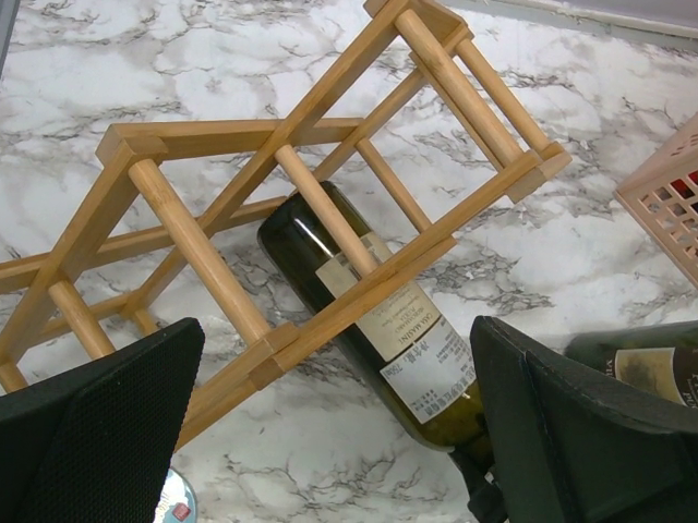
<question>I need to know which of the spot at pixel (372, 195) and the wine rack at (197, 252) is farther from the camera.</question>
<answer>the spot at pixel (372, 195)</answer>
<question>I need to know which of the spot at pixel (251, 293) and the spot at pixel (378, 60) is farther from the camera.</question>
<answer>the spot at pixel (378, 60)</answer>
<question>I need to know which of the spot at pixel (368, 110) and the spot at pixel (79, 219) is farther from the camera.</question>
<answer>the spot at pixel (368, 110)</answer>
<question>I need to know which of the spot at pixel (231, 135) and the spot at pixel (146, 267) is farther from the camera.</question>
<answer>the spot at pixel (146, 267)</answer>
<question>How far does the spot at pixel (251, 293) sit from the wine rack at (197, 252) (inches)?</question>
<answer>approx. 9.2 inches</answer>
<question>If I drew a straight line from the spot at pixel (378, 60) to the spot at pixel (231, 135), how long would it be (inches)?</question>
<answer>approx. 12.0 inches</answer>
